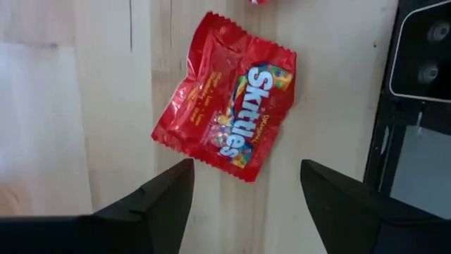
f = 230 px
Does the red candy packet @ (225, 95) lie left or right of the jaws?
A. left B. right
A.
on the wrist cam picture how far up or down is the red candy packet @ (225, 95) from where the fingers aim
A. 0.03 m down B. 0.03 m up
B.
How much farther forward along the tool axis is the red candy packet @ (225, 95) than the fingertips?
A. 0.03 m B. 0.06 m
A.
